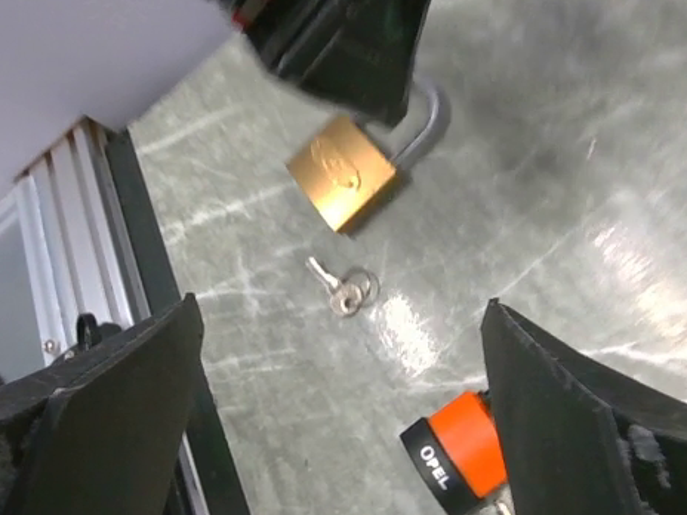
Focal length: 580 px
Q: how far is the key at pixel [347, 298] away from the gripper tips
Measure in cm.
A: My estimate: 19.1 cm.
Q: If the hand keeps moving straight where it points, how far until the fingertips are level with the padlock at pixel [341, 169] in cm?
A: I'd say 17.6 cm.
